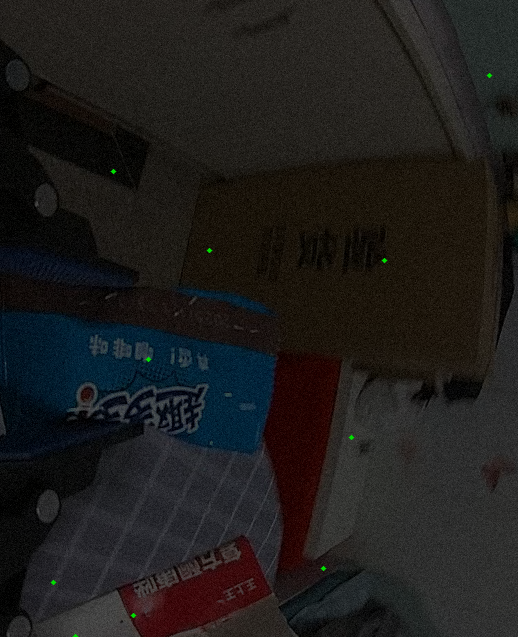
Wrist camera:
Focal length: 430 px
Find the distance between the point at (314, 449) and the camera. ~128.4 cm.
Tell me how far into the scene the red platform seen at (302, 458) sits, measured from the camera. ~130.4 cm.
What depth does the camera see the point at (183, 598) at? ~15.1 cm.
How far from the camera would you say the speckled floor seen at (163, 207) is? ~115.6 cm.
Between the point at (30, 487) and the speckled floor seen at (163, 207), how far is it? ~116.2 cm.
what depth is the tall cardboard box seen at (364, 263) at ~90.4 cm.
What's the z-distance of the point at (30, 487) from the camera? ~7.1 cm.
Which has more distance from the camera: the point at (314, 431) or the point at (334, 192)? The point at (314, 431).
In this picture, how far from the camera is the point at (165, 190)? ~115.6 cm.
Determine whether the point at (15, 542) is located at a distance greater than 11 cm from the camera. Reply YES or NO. NO.
